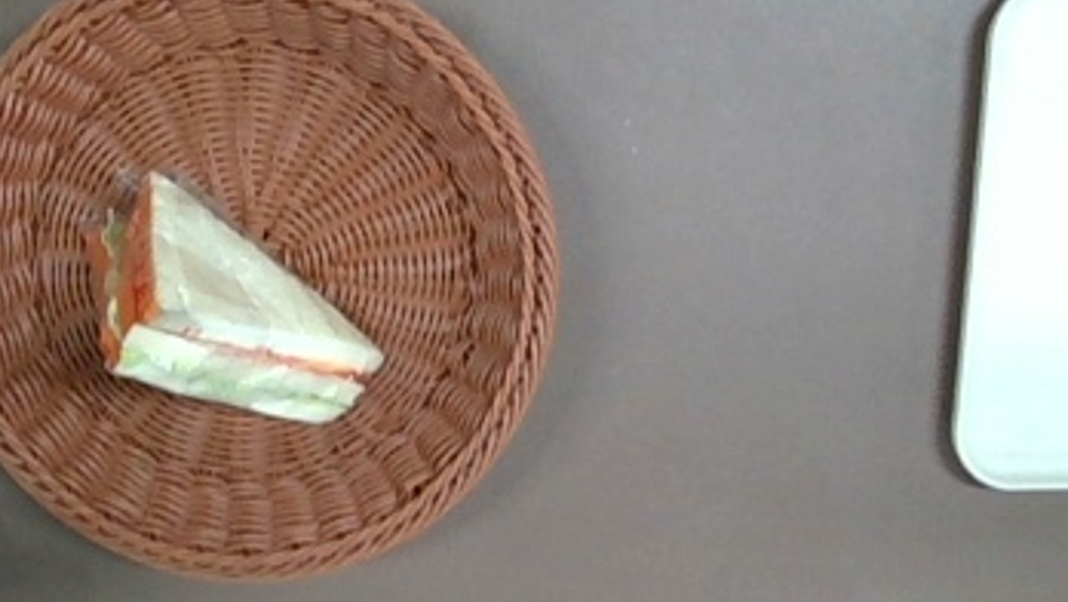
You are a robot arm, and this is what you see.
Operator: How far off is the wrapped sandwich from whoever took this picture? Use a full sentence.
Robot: The estimated depth of the wrapped sandwich from the camera is 49.2 centimeters.
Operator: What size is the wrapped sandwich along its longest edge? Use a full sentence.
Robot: The estimate for the length of the wrapped sandwich is 14.0 centimeters.
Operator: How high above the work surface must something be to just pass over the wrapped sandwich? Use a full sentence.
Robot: The top of the wrapped sandwich is 13.2 centimeters above the work surface.
